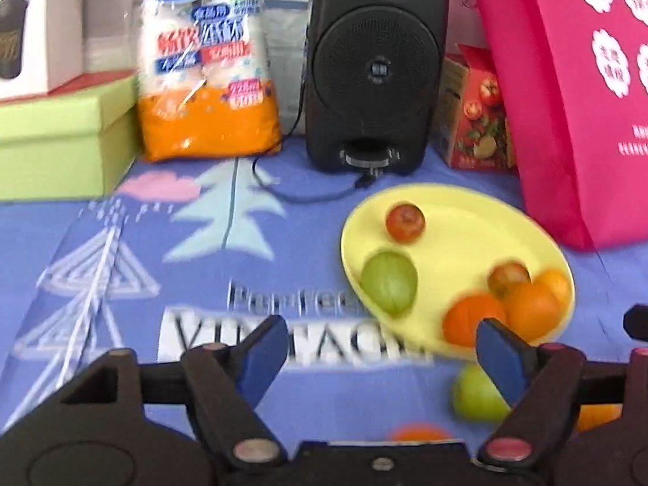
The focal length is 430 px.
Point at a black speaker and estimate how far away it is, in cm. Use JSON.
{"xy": [379, 15], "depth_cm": 34.9}
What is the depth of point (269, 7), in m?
0.435
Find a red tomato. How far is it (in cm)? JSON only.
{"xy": [404, 223], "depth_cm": 33.2}
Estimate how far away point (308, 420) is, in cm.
20.8
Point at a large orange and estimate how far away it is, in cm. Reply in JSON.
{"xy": [459, 325], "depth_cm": 25.5}
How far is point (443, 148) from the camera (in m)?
0.475
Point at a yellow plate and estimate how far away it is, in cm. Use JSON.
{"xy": [475, 231], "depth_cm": 37.6}
